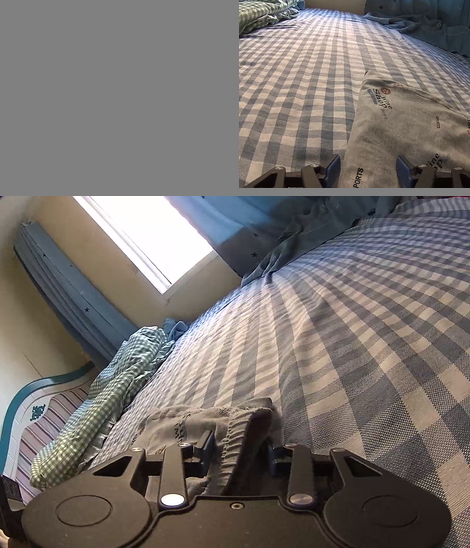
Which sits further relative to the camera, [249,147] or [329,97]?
[329,97]

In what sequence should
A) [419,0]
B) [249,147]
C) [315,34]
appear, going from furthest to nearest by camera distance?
[419,0]
[315,34]
[249,147]

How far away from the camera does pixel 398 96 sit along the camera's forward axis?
0.247 meters

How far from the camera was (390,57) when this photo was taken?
0.465 metres

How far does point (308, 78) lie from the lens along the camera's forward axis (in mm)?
291

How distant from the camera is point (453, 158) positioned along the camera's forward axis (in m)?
0.163

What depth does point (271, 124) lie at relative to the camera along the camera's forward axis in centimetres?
18.4

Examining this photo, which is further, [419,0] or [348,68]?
[419,0]

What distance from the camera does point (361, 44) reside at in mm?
519

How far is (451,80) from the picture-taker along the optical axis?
1.536 feet

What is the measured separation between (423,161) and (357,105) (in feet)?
0.370

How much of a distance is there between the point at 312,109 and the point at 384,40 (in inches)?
20.62

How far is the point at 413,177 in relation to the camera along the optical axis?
0.283 feet

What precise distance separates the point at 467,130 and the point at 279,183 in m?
0.253

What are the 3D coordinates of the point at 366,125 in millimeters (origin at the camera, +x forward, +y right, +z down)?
(182, 13, 35)

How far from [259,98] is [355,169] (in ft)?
0.587

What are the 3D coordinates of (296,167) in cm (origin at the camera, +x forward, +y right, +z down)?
(14.5, -6.0, 7.1)

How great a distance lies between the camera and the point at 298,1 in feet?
2.591

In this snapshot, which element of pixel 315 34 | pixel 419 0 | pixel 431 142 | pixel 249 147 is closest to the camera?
pixel 249 147

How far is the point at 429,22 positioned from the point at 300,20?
3.411ft

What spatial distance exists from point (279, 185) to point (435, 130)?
7.78 inches

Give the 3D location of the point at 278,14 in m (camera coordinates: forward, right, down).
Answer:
(0.617, -0.344, -0.368)

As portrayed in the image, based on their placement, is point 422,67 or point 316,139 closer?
point 316,139
